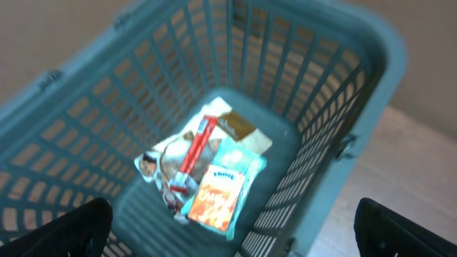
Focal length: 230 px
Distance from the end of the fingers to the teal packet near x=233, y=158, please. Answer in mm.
241

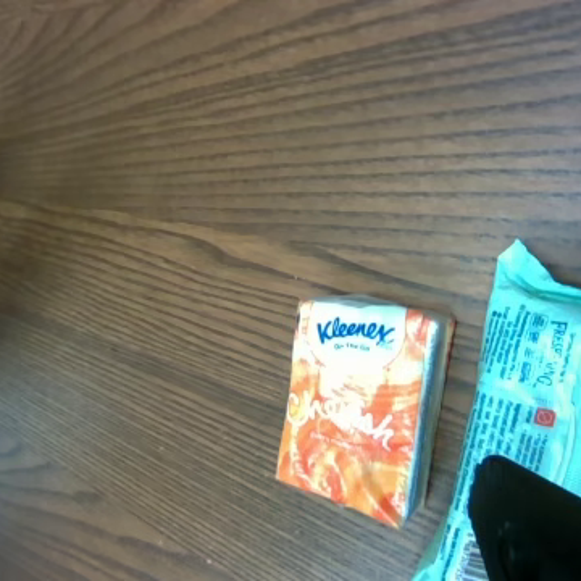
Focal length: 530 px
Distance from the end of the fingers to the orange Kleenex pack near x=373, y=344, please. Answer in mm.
100

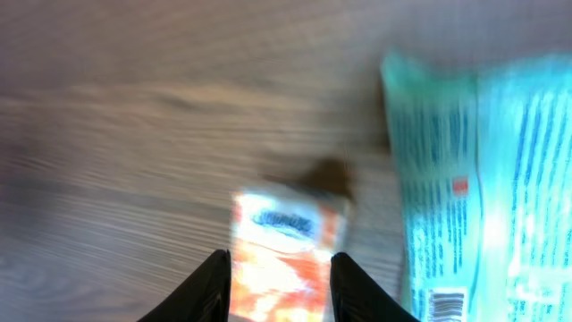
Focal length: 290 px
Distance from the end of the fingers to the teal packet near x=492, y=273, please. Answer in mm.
91

